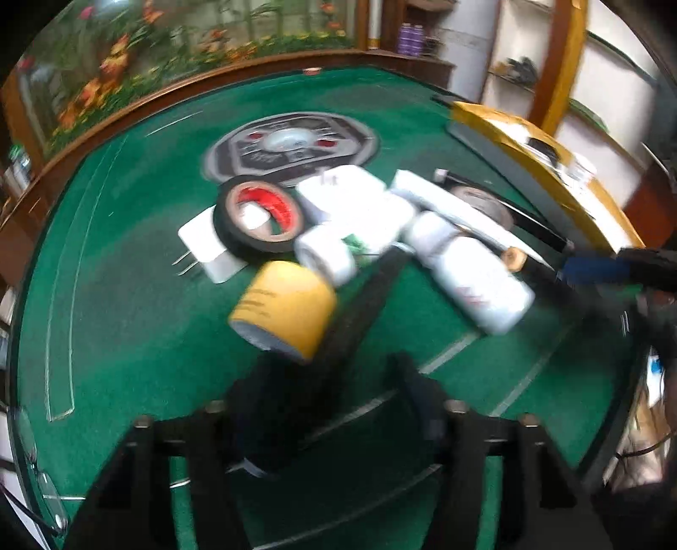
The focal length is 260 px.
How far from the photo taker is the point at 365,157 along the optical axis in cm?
19.7

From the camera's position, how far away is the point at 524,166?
0.164 metres

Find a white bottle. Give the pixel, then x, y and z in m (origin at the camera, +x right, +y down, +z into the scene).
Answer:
(478, 283), at (0.065, -0.001, 0.107)

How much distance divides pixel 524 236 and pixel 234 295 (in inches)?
7.69

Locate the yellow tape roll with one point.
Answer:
[283, 308]

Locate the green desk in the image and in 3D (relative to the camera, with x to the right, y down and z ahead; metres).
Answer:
[126, 296], at (-0.126, 0.006, 0.121)

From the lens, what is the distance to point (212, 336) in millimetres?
111

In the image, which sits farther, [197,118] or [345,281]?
[197,118]

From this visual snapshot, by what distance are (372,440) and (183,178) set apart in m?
0.234

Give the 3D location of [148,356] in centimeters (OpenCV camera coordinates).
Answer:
(-9.4, 3.6, 10.3)

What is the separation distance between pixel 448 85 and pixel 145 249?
64.68 inches

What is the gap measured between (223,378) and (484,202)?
18.7cm

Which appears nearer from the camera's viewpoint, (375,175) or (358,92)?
(375,175)

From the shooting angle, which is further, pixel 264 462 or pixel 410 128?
pixel 410 128

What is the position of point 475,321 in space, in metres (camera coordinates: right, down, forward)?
(0.069, 0.017, 0.115)

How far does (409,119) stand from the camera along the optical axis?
0.850 feet

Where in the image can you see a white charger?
(207, 245)

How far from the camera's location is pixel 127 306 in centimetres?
11.7

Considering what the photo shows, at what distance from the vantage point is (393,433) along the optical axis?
0.304 ft

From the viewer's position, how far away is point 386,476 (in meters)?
0.082

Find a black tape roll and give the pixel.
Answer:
[258, 220]

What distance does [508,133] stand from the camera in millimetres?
245
